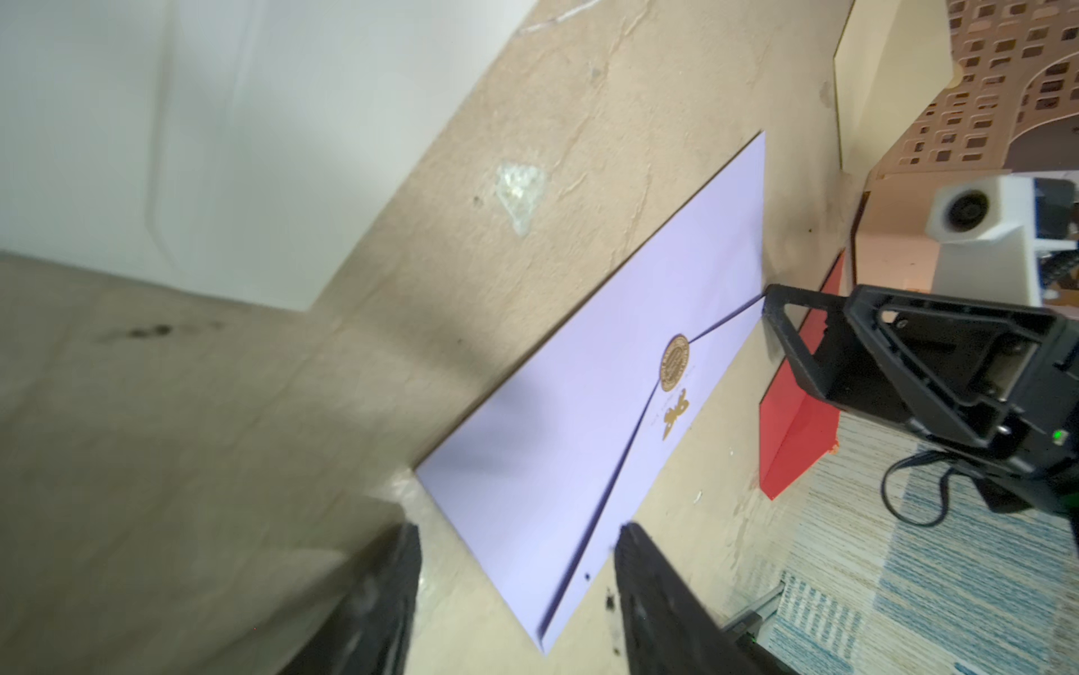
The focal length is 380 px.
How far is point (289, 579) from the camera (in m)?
0.078
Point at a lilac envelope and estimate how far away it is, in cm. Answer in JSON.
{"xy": [541, 474], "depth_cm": 12.7}
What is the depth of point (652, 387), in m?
0.167
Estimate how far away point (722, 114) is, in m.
0.159
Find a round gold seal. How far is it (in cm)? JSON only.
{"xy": [676, 357], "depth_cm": 17.7}
